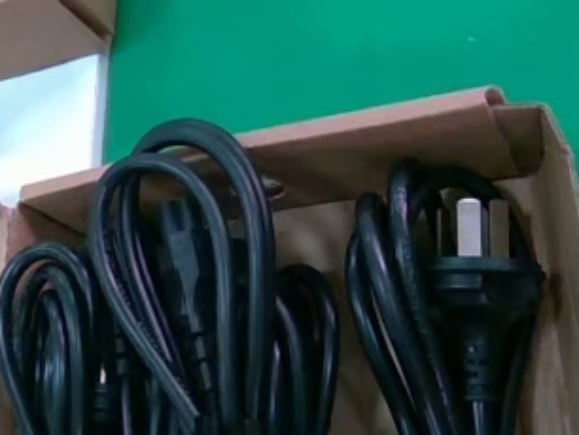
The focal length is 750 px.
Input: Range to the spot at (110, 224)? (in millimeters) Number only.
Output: 220
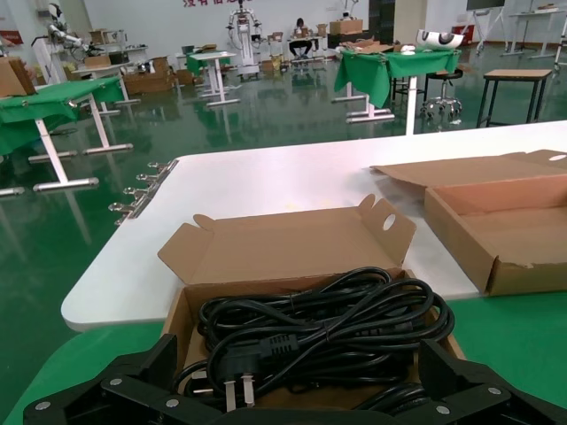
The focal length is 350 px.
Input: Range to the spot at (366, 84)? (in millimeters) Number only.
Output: 2929
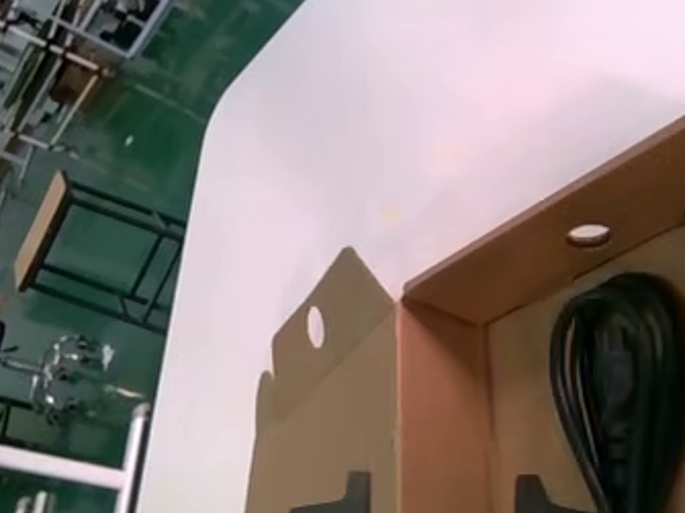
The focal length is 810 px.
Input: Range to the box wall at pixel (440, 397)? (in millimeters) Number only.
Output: 362
